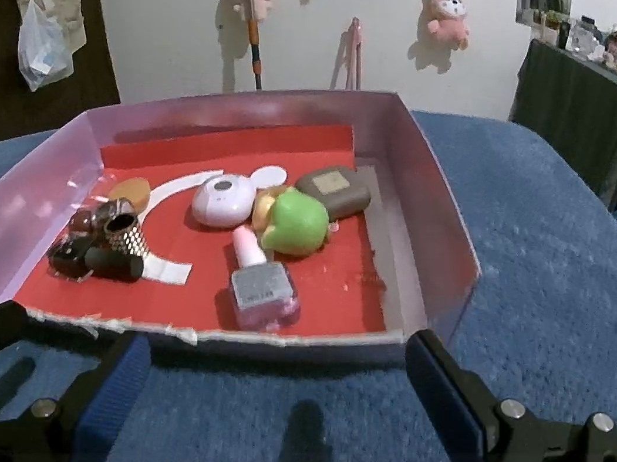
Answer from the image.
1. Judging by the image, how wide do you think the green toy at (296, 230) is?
38 mm
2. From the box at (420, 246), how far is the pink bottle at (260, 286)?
104 mm
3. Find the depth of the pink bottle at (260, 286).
188 mm
